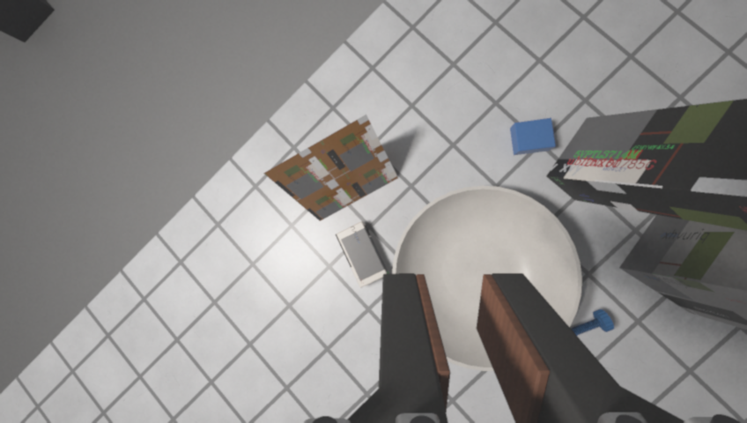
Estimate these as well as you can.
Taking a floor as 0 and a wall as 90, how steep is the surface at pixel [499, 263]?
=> 0 degrees
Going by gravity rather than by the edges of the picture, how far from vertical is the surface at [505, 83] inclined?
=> 90 degrees
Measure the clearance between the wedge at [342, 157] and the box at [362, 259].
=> 2.1cm
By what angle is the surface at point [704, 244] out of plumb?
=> 0 degrees
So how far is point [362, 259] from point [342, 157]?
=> 10.3cm
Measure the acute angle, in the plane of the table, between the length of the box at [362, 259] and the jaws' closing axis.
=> 64 degrees
